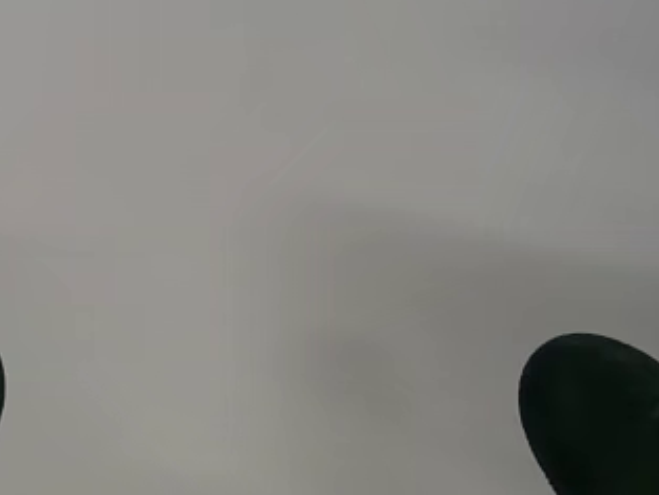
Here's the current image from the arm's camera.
In camera coordinates, the spot at pixel (657, 443) has a depth of 0.079 meters.
Measured from the camera, the spot at pixel (385, 376) is 0.150 meters away.
Between the spot at pixel (542, 458) and the spot at pixel (338, 355), the one lying at greater depth is the spot at pixel (338, 355).
Measured from the camera, the spot at pixel (641, 445) is 0.082 meters away.
The image puts the spot at pixel (553, 433) at a depth of 0.099 meters.
Straight-line distance, the spot at pixel (553, 433) to the spot at pixel (385, 376): 0.053 meters.
The straight-line distance between the spot at pixel (542, 458) and the spot at pixel (338, 355) is 0.061 meters.
